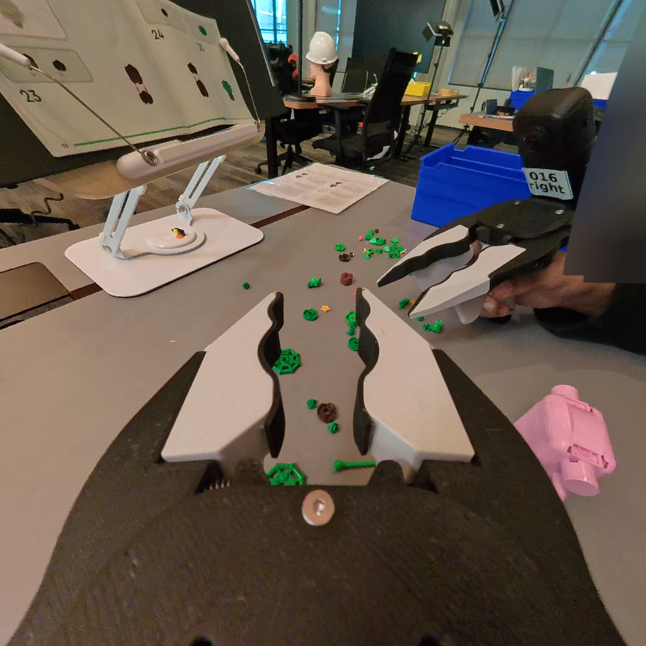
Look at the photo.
(1) Where along the depth axis is the spot at pixel <170, 344>, counting from the camera? Answer in a sentence.
Solution: The estimated depth of the spot at pixel <170, 344> from the camera is 26.2 cm.
(2) Where along the depth axis is the spot at pixel <56, 82>, counting from the camera? Answer in a sentence.
Solution: The estimated depth of the spot at pixel <56, 82> from the camera is 16.7 cm.
(3) Where along the depth axis is the spot at pixel <474, 410>, counting from the camera? Answer in a sentence.
Solution: The estimated depth of the spot at pixel <474, 410> from the camera is 7.3 cm.
(4) Where along the depth axis is the spot at pixel <171, 432>, counting from the camera? Answer in a sentence.
Solution: The estimated depth of the spot at pixel <171, 432> from the camera is 6.7 cm.
